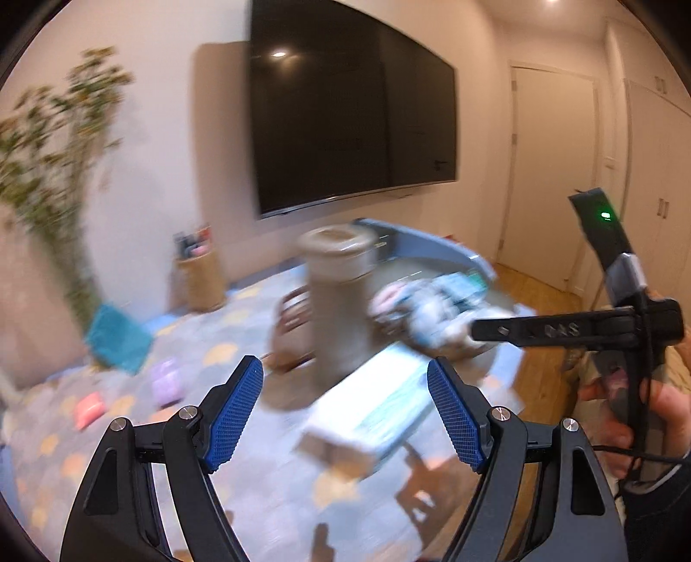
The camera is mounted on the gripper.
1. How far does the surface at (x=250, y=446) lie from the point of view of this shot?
about 24.7 cm
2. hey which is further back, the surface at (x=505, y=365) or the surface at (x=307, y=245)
the surface at (x=505, y=365)
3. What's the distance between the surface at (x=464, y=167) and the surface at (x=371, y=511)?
about 155.2 cm
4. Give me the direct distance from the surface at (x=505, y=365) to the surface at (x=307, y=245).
about 33.8 cm
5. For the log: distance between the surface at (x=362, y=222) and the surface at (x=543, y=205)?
about 217.4 cm
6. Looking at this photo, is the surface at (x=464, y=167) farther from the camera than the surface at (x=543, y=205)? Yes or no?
no
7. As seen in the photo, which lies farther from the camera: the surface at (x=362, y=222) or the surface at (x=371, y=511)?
the surface at (x=362, y=222)
